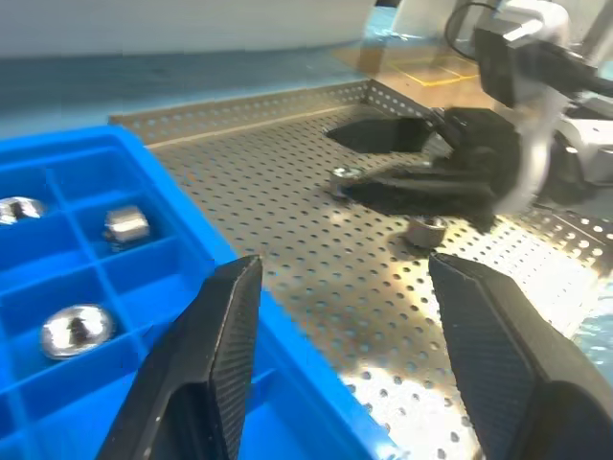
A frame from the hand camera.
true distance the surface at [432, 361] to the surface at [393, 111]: 42.5 centimetres
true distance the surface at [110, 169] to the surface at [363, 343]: 23.9 centimetres
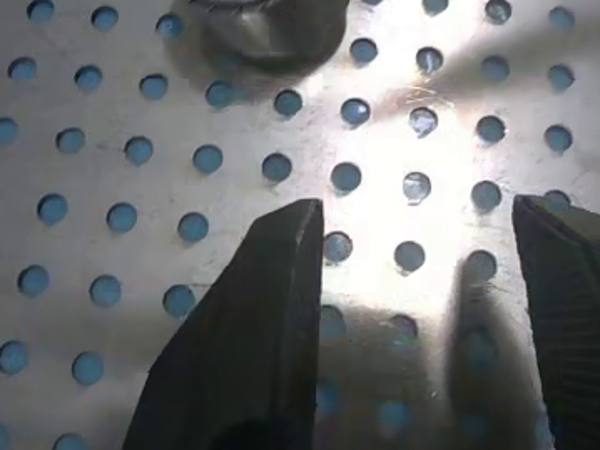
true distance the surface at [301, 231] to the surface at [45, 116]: 7.3 centimetres
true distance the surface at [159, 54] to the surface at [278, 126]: 3.2 centimetres
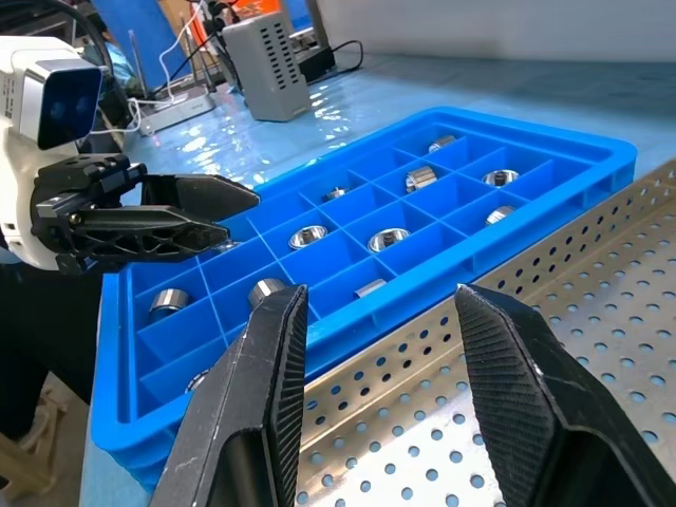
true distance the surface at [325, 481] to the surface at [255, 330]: 16.7 centimetres
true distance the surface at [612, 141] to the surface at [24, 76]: 35.0 centimetres
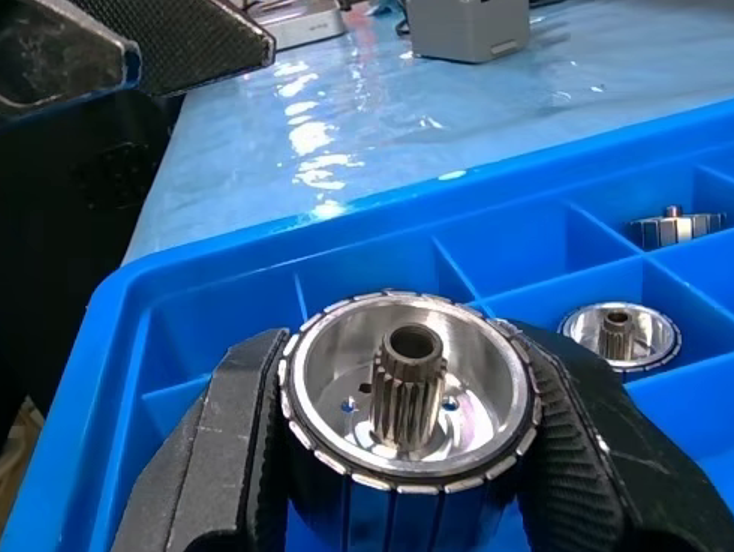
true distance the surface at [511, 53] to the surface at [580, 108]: 21.9 centimetres
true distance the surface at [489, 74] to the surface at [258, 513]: 57.5 centimetres
